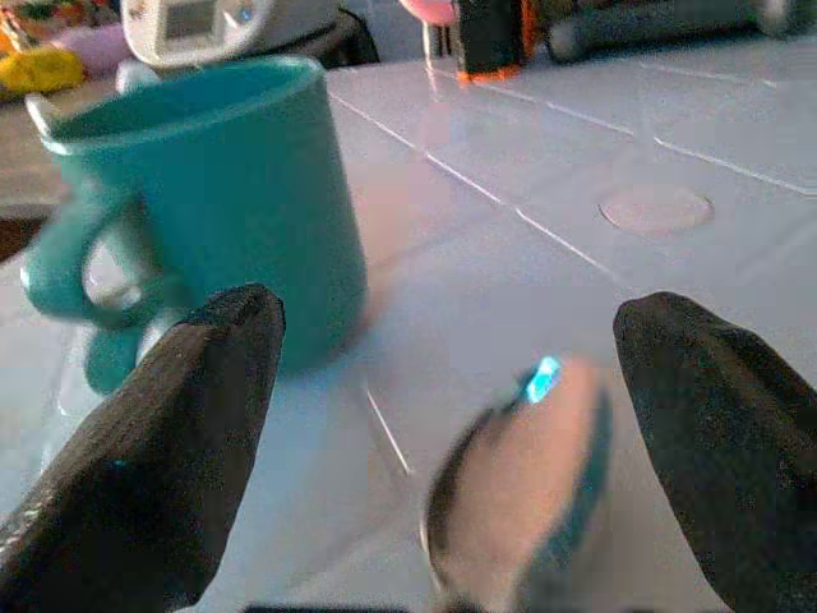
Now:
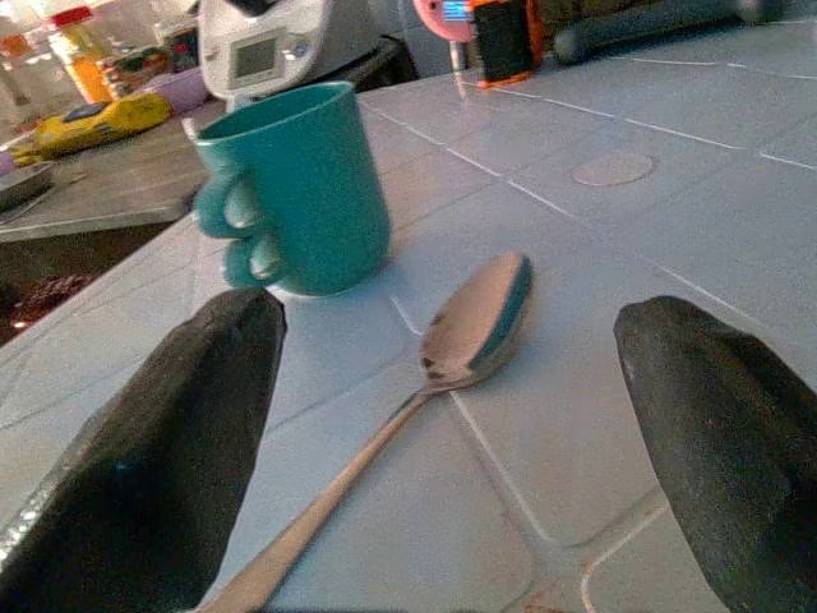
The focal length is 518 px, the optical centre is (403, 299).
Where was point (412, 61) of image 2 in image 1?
[374, 42]
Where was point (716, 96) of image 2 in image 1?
[760, 120]
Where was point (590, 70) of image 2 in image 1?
[590, 73]
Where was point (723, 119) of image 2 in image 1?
[779, 152]
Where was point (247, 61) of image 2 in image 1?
[179, 23]
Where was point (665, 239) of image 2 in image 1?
[763, 332]
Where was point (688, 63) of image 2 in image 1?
[710, 75]
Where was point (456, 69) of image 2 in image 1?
[428, 56]
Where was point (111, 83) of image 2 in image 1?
[13, 32]
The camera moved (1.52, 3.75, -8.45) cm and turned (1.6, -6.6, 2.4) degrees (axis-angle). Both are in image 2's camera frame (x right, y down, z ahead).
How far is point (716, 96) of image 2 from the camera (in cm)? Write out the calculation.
In image 1: (760, 120)
Lens distortion: small
Without the rotation = (760, 120) rotated by (-1.6, 6.6, -2.4) degrees = (843, 103)
Parallax in x = 843 − 716 = 127 px
Pixels from centre = 843 − 403 = 440 px
Depth = (focal length × move right − pixels from centre × move ahead) / parallax = (518 × 1.52 − 440 × (-8.45)) / 127 = (787.36 − (-3718)) / 127 = 4505.36 / 127 = 35.5 cm
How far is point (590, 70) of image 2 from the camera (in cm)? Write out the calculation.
In image 1: (590, 73)
Lens distortion: small
Without the rotation = (590, 73) rotated by (-1.6, 6.6, -2.4) degrees = (648, 70)
Parallax in x = 648 − 590 = 58 px
Pixels from centre = 648 − 403 = 245 px
Depth = (focal length × move right − pixels from centre × move ahead) / parallax = (518 × 1.52 − 245 × (-8.45)) / 58 = (787.36 − (-2070.25)) / 58 = 2857.61 / 58 = 49.3 cm
